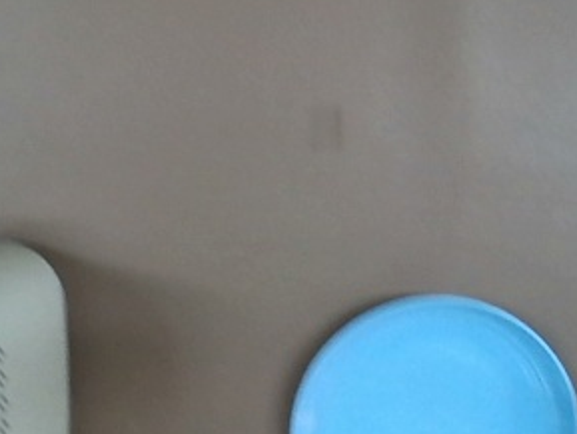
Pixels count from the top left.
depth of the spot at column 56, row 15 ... 52.6cm
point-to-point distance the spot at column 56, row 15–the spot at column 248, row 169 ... 16.9cm
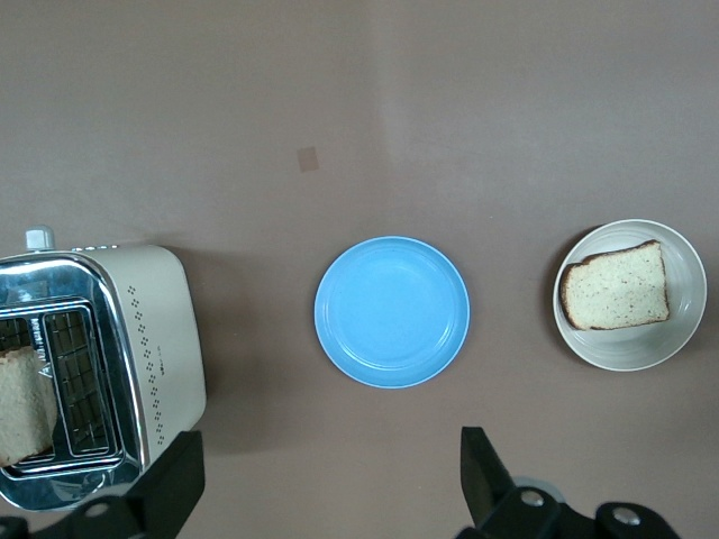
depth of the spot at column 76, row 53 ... 54.1cm
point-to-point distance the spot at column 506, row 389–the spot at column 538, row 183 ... 27.8cm
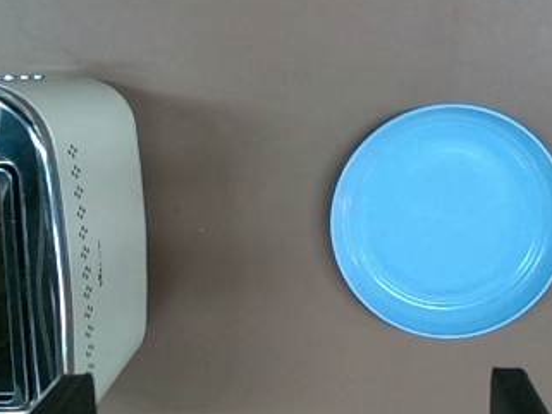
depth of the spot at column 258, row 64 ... 55.4cm
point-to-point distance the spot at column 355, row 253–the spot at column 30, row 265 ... 25.9cm
